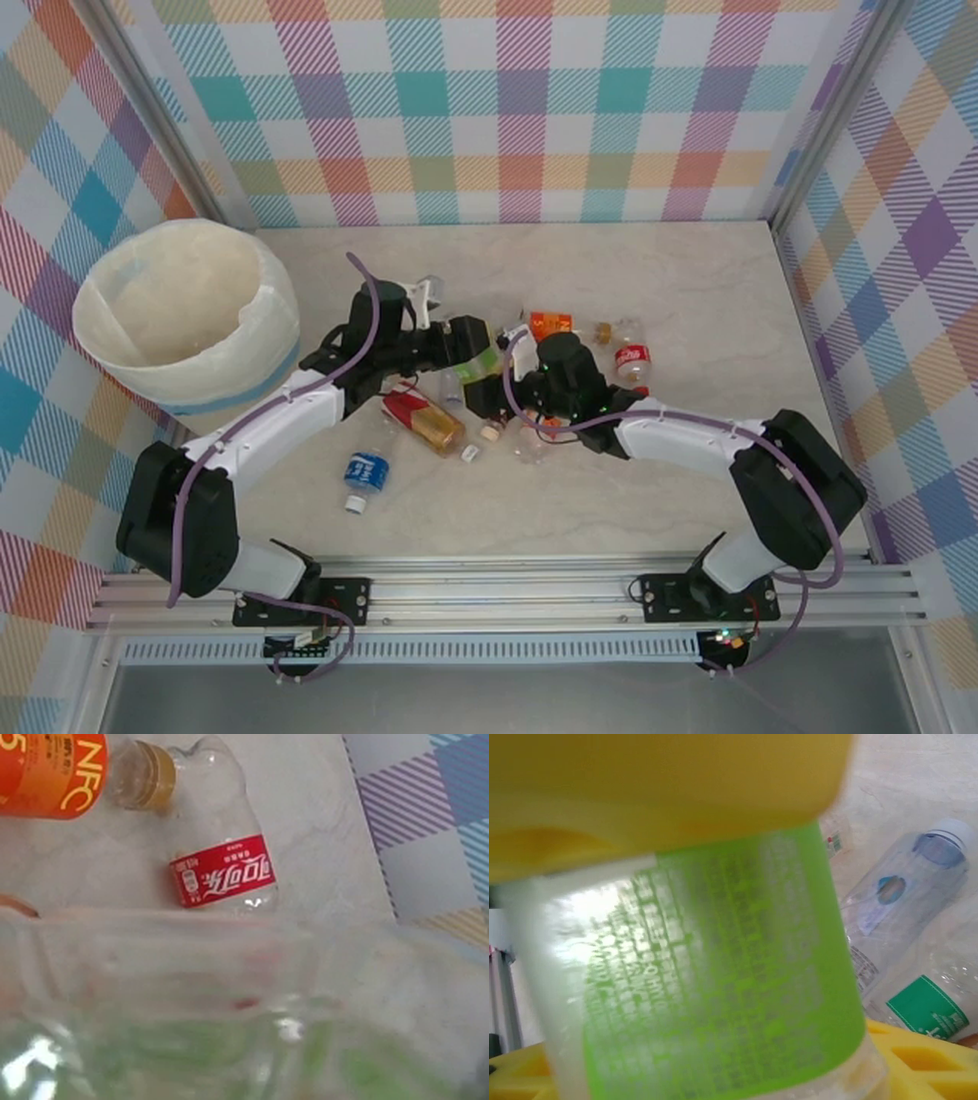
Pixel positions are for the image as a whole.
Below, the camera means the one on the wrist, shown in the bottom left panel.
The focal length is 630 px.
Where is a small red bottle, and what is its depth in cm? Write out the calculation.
Position in the image: (221, 872)
Edge pixels: (188, 751), (233, 912)
Span in the image = √((233 − 188)² + (912 − 751)²) = 167 px
Physical span ≈ 10.4 cm
Depth = focal length × physical span / span in the image = 630 × 10.4 / 167 = 39.2 cm
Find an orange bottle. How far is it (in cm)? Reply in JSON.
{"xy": [18, 752], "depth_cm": 26.6}
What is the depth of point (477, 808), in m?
0.66
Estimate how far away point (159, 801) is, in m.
0.37
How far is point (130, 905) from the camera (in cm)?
37.9
